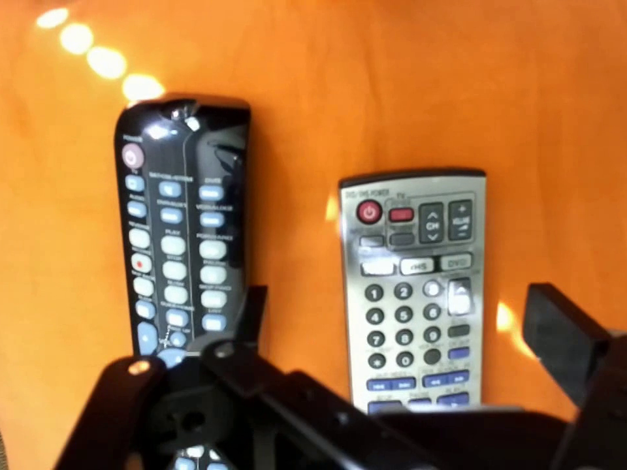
### Depth of the black remote near (182, 216) from the viewer in cm? Roughly is fine.
16 centimeters

### If you stretched a string from the grey remote near (412, 274) straight to the black remote near (182, 216), how long would it be in cm? Roughly is fine.
8 centimeters

### Quick one: depth of the orange pillow near (307, 117) in cm? Roughly is fine.
17 centimeters

### depth from camera for the surface at (270, 279)
I need it in cm. Roughly is fine.
18 centimeters

